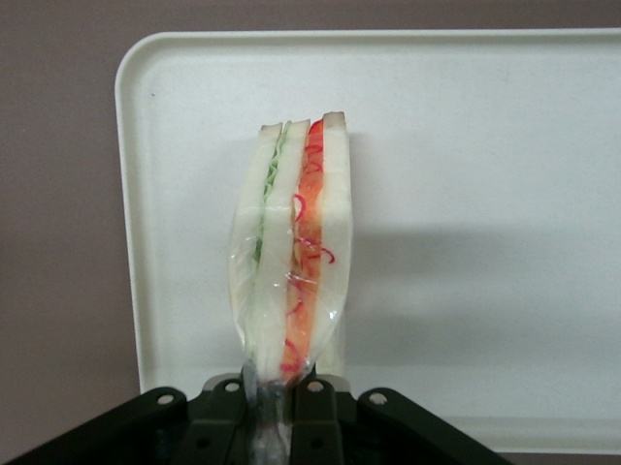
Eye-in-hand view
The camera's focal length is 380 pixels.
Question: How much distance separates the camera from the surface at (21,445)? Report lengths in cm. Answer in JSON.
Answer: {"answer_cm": 27.7}

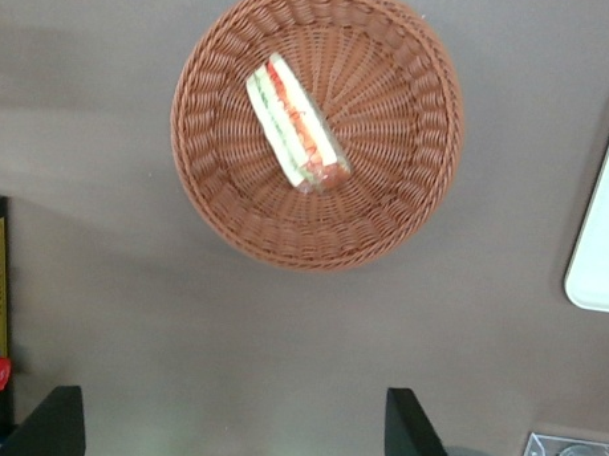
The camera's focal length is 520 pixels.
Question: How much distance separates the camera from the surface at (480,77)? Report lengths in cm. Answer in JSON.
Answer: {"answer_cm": 55.9}

